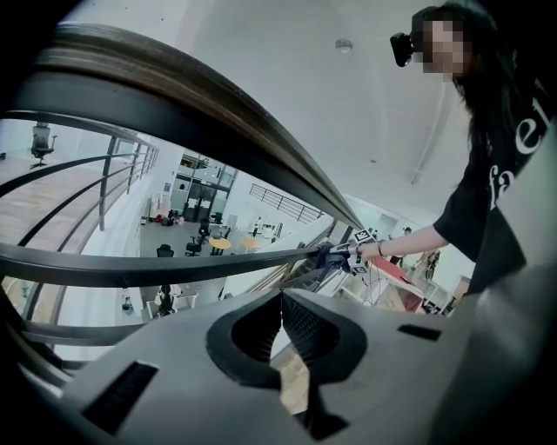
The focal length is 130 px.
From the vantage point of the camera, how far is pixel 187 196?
6.753 m

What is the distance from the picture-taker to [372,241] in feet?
1.485

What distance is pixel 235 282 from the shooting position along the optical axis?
2706 millimetres

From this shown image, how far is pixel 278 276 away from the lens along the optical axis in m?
3.790

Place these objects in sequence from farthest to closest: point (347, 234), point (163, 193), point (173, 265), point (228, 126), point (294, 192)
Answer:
point (163, 193) > point (347, 234) > point (294, 192) > point (173, 265) > point (228, 126)

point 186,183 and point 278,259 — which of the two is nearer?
point 278,259

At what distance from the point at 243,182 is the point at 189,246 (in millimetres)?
5531

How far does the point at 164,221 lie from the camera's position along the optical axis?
5.784 meters

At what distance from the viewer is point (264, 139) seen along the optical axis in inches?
6.05

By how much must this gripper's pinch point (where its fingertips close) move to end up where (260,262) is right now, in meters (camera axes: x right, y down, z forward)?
(-0.059, 0.045, 0.202)

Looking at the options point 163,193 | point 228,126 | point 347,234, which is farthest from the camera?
point 163,193

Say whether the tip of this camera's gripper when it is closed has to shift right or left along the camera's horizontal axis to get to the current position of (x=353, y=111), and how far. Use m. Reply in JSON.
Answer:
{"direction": "right", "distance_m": 1.804}

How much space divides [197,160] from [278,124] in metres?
8.812

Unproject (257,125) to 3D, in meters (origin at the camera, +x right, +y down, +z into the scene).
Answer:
(-0.029, -0.118, 0.136)

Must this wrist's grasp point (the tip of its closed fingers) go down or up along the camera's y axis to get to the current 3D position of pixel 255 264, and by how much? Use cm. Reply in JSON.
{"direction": "down", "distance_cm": 4.6}

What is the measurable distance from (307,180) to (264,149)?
12.7 cm

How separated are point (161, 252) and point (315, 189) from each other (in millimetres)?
4676

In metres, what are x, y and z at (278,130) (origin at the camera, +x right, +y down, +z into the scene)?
(-0.005, -0.126, 0.158)

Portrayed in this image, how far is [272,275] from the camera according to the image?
3556mm

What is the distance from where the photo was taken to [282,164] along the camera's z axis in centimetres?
20.2

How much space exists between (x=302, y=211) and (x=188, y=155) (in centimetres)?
722.5

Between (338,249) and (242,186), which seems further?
(242,186)

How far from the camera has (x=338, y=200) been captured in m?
0.435

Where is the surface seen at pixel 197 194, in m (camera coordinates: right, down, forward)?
(-5.165, -1.756, 7.157)

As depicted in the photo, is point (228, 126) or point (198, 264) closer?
point (228, 126)

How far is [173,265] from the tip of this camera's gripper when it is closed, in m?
0.181

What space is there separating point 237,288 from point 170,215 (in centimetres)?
665.9
